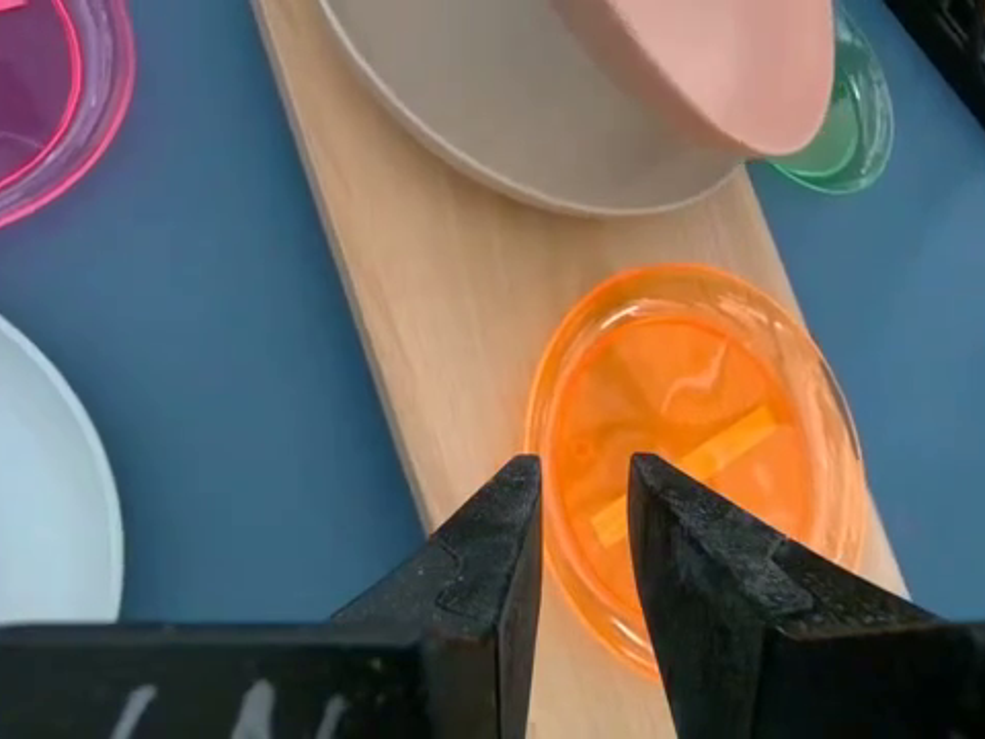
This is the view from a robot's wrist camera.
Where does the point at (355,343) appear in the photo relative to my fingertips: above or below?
above
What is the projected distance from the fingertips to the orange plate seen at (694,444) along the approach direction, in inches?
5.5
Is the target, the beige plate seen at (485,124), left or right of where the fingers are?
left
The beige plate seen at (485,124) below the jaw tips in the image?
no
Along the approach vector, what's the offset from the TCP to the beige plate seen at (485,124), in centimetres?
14.3
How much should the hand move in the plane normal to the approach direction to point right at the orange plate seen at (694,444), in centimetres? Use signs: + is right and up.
+5.3, -5.9
